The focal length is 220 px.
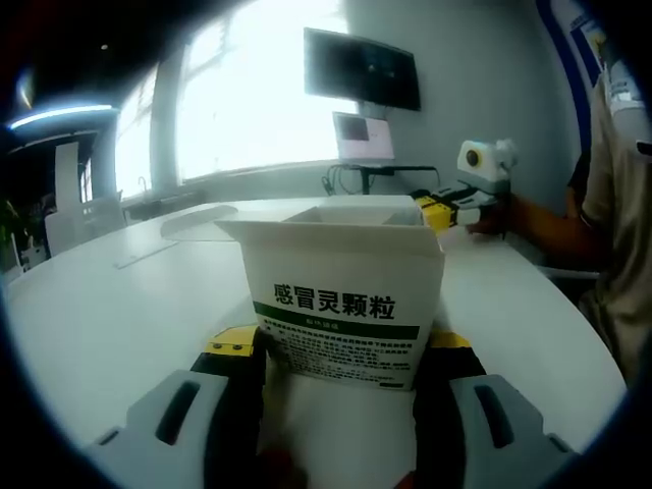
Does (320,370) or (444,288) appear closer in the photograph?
(320,370)

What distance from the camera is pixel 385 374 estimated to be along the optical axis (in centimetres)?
9.2

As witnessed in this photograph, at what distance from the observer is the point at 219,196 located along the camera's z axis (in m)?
1.90

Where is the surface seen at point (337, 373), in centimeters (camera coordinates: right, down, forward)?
(0.3, 6.5, 10.0)

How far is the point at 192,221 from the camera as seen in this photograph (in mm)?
537

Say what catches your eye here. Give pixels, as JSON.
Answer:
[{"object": "ganmaoling box", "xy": [341, 294]}, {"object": "dark wall monitor", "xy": [361, 68]}, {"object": "laptop", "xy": [364, 138]}, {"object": "white table", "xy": [111, 294]}]

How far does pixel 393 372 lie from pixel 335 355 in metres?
0.03

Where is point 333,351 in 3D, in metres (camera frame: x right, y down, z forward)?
(0.001, 0.049, 0.094)

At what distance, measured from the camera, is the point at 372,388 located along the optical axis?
98 mm

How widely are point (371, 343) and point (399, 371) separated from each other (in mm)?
24

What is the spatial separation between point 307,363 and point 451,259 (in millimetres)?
235

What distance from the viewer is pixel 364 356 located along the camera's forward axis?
90 mm

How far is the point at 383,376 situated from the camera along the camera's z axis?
0.09 m

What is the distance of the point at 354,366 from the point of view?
9.5 cm

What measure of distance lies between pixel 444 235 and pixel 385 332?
307 millimetres

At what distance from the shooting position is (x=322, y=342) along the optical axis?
9.3 centimetres
